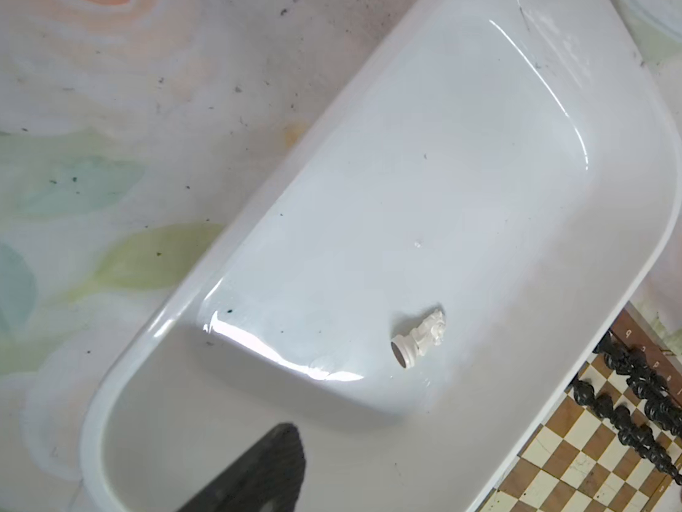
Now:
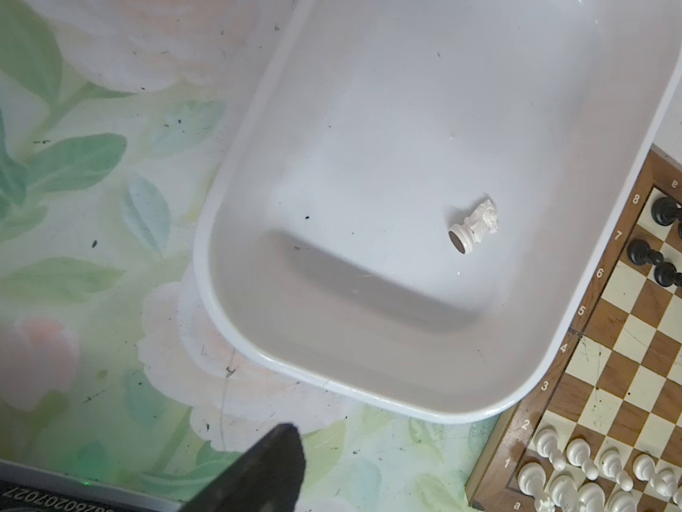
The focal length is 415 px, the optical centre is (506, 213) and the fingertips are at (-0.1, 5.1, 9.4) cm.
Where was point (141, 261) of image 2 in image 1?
out of view
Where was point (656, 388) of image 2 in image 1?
[549, 488]
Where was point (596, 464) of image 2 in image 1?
out of view
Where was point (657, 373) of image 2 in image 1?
[552, 476]
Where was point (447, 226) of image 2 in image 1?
[390, 335]
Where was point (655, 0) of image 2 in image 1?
[652, 178]
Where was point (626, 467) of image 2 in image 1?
out of view
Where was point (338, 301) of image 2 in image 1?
[248, 405]
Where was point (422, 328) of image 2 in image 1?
[338, 432]
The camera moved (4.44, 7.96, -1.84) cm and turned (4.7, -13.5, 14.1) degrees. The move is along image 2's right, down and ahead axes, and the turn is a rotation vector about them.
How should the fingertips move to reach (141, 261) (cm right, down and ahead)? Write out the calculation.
Match in image 1: out of view, so can't triangulate
Depth ≈ 20.7 cm
Right of the camera = (x − centre x) × depth ÷ focal length = (141 − 506) × 20.7 ÷ 415 = -18.2 cm
Down from the camera = (y − centre y) × depth ÷ focal length = (261 − 213) × 20.7 ÷ 415 = 2.4 cm
From the fingertips = (right, down, depth) − fingertips = (-18.2, 2.4, 20.7) − (-0.1, 5.1, 9.4) = (-18.1, -2.7, 11.3) cm
Between the fingers? no
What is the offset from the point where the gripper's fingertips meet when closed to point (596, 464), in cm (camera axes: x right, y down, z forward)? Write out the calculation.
Match in image 1: out of view, so can't triangulate
Depth ≈ 28.3 cm
Right of the camera ≈ 6.1 cm
Down from the camera ≈ 16.0 cm
From the fingertips = (right, down, depth) − fingertips = (6.1, 16.0, 28.3) − (-0.1, 5.1, 9.4) = (6.2, 10.9, 18.9) cm
Between the fingers? no
